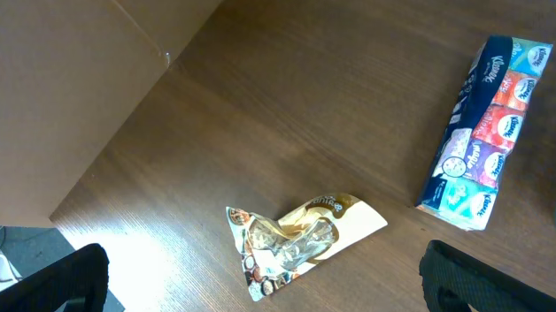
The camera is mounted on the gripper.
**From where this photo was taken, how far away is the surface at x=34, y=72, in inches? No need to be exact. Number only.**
16

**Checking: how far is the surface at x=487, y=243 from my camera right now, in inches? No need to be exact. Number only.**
15

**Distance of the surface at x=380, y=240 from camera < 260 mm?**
nope

